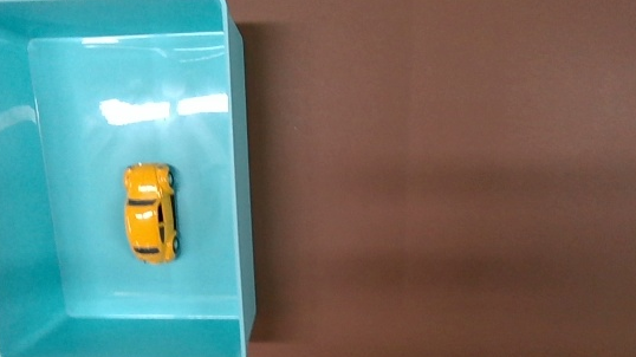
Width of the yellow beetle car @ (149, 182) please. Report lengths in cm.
4.8 cm.
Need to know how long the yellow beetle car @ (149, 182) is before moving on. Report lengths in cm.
10.4 cm.
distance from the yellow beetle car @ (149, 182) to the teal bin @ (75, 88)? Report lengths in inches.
5.0 in.
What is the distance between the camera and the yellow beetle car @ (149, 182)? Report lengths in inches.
18.2 in.
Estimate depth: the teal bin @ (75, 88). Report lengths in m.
0.467 m.
